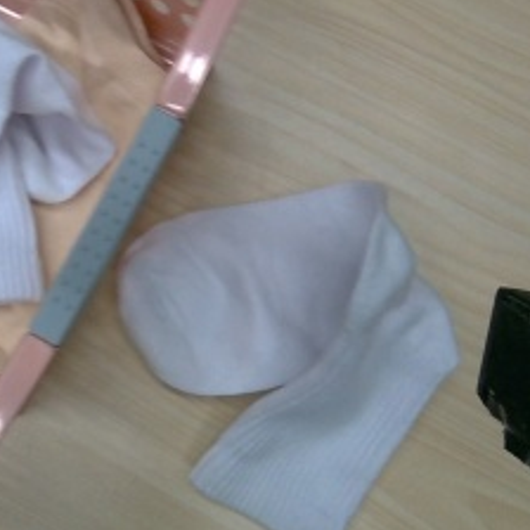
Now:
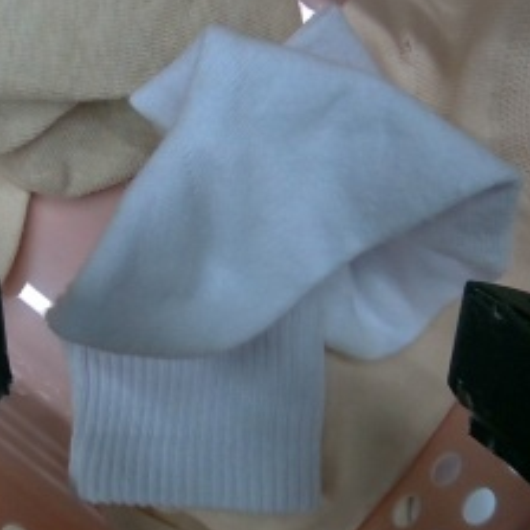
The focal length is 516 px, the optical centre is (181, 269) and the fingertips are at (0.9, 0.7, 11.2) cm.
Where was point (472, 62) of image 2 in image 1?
[81, 29]
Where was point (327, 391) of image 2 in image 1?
[37, 227]
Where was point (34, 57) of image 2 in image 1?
out of view
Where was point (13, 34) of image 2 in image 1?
out of view
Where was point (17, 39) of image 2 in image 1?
out of view
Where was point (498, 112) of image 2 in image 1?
[98, 50]
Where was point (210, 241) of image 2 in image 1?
out of view
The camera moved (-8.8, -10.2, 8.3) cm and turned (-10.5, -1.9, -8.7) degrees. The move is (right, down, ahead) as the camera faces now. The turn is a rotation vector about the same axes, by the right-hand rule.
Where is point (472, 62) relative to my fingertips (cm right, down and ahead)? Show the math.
Same point in image 1: (81, 29)
Lens distortion: small
With the camera's turn undone = (81, 29) rotated by (10.5, 1.9, 8.7) degrees = (137, -109)
Parallax in x = 137 - 472 = -335 px
Pixels from centre = 137 - 181 = -44 px
Depth = (focal length · move right - pixels from centre · move ahead) / parallax = (516 · (-8.8) - (-44) · 8.3) / (-335) = (-4540.8 - (-365.2)) / (-335) = -4175.6 / (-335) = 12.5 cm
Right of the camera = (x - centre x) · depth / focal length = (472 - 181) · 12.5 / 516 = 7.0 cm
Down from the camera = (y - centre y) · depth / focal length = (62 - 269) · 12.5 / 516 = -5.0 cm
From the fingertips = (right, down, depth) - fingertips = (7.0, -5.0, 12.5) - (0.9, 0.7, 11.2) = (6.1, -5.7, 1.3) cm
Between the fingers? no
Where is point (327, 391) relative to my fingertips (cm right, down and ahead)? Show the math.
Same point in image 1: (37, 227)
Lens distortion: small
With the camera's turn undone = (37, 227) rotated by (10.5, 1.9, 8.7) degrees = (66, 109)
Parallax in y = 109 - 391 = -282 px
Pixels from centre = 109 - 269 = -160 px
Depth = (focal length · move down - pixels from centre · move ahead) / parallax = (516 · (-10.2) - (-160) · 8.3) / (-282) = (-5263.2 - (-1328)) / (-282) = -3935.2 / (-282) = 14.0 cm
Right of the camera = (x - centre x) · depth / focal length = (327 - 181) · 14.0 / 516 = 4.0 cm
Down from the camera = (y - centre y) · depth / focal length = (391 - 269) · 14.0 / 516 = 3.3 cm
From the fingertips = (right, down, depth) - fingertips = (4.0, 3.3, 14.0) - (0.9, 0.7, 11.2) = (3.1, 2.6, 2.8) cm
Between the fingers? no
